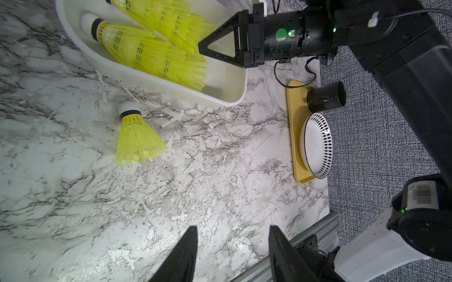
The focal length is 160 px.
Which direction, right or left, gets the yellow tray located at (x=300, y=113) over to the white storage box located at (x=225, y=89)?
Left
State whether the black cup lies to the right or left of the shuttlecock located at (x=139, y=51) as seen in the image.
Right
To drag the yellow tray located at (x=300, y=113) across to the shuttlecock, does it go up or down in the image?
Up
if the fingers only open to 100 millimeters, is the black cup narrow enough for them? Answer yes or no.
Yes
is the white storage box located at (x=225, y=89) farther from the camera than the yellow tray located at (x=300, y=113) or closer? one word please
Closer
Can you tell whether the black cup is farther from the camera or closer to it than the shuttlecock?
Farther
